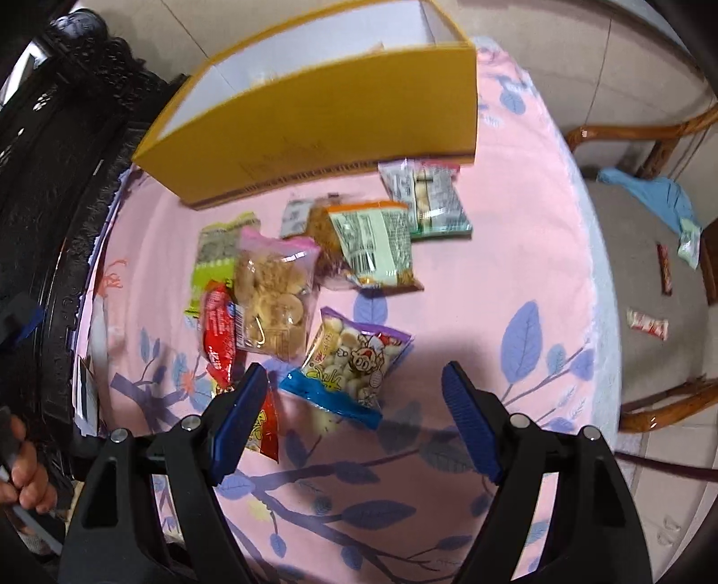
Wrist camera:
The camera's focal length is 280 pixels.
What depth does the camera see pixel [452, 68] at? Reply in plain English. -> That's 122 mm.
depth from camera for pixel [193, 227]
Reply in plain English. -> It's roughly 298 mm from the lens.
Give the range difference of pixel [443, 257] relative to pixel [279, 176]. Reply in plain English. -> My estimate is -45 mm.
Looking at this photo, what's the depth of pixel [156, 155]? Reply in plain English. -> Approximately 193 mm.
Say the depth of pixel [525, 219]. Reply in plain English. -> Depth: 186 mm.
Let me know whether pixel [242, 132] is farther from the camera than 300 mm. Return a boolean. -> false
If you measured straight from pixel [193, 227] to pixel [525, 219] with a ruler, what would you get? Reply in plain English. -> They're about 360 mm apart.
